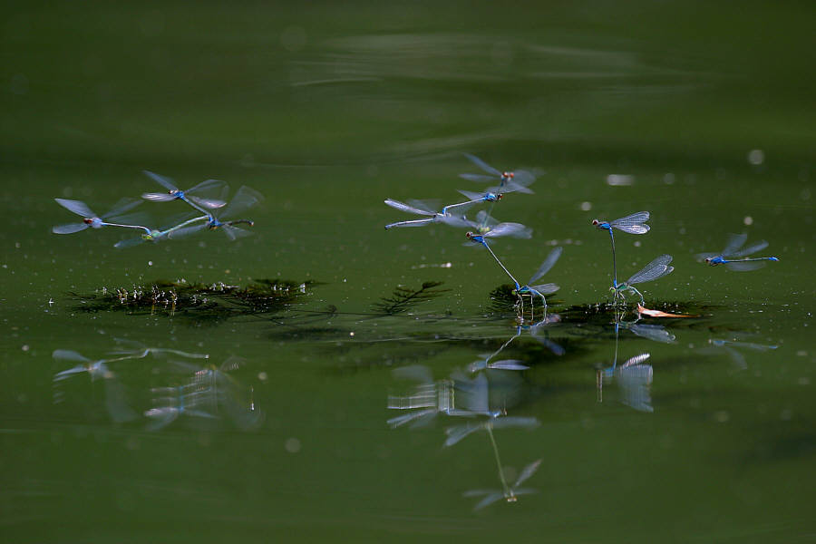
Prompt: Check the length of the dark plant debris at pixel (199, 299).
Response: I'd guess 4.0 inches.

